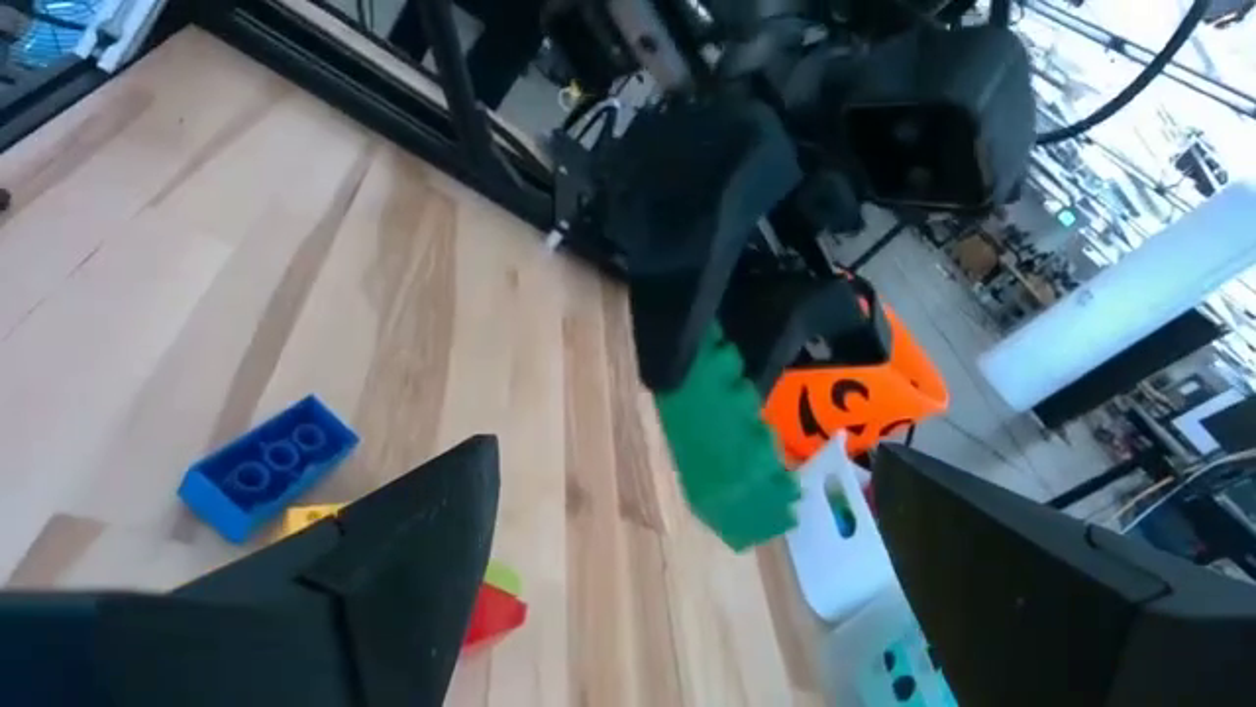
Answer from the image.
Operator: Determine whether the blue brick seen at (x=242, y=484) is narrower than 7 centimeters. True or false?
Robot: true
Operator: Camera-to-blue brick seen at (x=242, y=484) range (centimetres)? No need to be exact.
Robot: about 26 centimeters
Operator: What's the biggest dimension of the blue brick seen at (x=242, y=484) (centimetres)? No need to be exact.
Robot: about 7 centimeters
